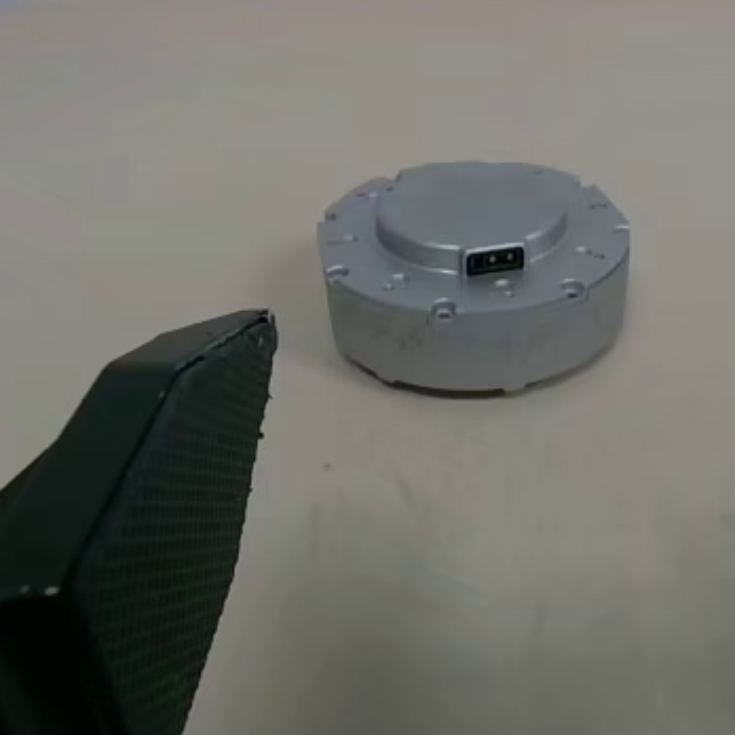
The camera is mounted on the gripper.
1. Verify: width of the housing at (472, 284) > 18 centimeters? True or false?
False.
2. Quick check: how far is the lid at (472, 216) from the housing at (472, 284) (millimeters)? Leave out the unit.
22
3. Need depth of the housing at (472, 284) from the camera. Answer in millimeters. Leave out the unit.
207
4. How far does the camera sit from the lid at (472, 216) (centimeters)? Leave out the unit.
22.0
